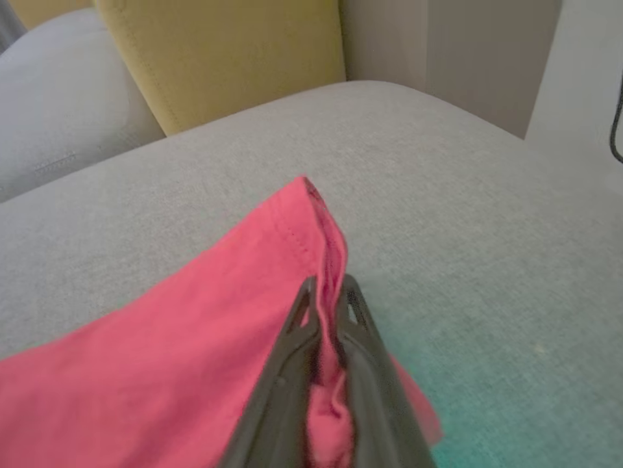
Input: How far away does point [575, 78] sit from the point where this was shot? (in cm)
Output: ~46.3 centimeters
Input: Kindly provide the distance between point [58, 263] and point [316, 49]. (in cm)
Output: ~44.2 centimeters
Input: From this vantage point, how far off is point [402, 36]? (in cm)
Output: ~42.2 centimeters
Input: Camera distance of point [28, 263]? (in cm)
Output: ~22.2 centimeters
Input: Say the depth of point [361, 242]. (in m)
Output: ~0.184 meters
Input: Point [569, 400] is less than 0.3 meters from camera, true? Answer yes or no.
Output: yes
